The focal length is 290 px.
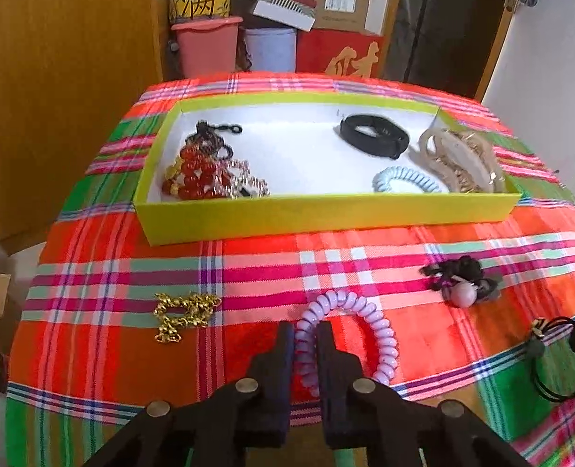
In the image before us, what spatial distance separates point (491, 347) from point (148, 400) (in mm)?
187

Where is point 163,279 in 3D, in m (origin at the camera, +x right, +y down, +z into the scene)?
(-0.070, 0.025, 0.151)

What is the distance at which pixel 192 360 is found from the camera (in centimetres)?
12.3

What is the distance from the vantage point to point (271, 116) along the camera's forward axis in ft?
0.869

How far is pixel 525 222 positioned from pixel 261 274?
0.802 ft

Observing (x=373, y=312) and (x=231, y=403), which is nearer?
(x=231, y=403)

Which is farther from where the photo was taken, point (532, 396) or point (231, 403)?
point (532, 396)

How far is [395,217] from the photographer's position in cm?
17.7

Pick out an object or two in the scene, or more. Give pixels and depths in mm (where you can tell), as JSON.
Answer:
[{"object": "yellow tray", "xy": [329, 217], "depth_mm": 169}, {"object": "pearl bead", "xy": [463, 285], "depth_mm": 142}, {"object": "black band", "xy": [374, 135]}, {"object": "blue spiral tie", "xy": [407, 175]}, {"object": "lilac spiral hair tie", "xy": [376, 320]}, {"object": "wooden cabinet", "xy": [52, 67]}]

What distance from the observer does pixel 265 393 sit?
0.076 metres

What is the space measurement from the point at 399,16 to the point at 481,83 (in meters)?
0.770

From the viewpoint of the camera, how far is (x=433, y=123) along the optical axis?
284mm

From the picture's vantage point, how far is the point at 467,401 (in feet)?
0.355

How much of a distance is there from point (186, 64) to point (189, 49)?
2.11 inches

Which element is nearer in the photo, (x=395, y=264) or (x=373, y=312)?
(x=373, y=312)

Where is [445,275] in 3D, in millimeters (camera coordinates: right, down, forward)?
(94, 24, 152)

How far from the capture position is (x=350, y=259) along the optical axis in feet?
0.547

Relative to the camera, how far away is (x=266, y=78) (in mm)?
366
